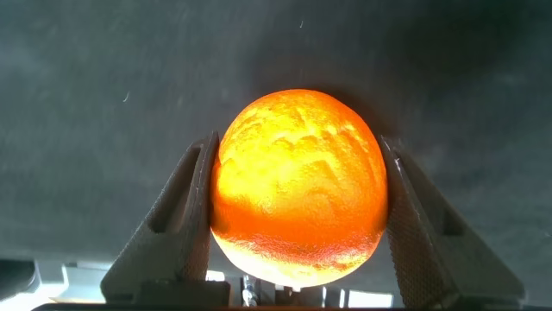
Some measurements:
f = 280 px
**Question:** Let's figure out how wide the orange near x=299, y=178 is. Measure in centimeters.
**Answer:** 6.1

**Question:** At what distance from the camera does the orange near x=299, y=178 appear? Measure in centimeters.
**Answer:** 8.7

